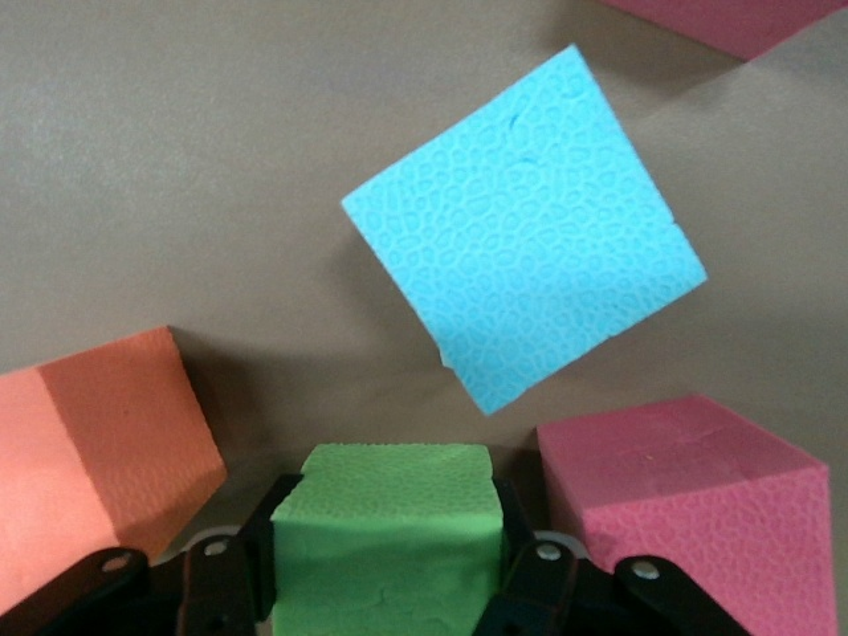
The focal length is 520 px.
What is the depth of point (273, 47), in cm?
16.1
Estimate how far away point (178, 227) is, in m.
0.170
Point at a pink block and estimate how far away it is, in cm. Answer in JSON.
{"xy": [679, 480], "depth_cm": 12.9}
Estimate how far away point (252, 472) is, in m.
0.183
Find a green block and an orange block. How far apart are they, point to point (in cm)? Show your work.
Green block: at (390, 530), depth: about 12.1 cm
Orange block: at (110, 460), depth: about 13.0 cm
Offset in the image plane: about 7.3 cm
Depth offset = 13.0 - 12.1 = 0.9 cm
Total distance = sqrt(offset in the image plane^2 + depth offset^2) = sqrt(7.3^2 + 0.9^2) = 7.4 cm
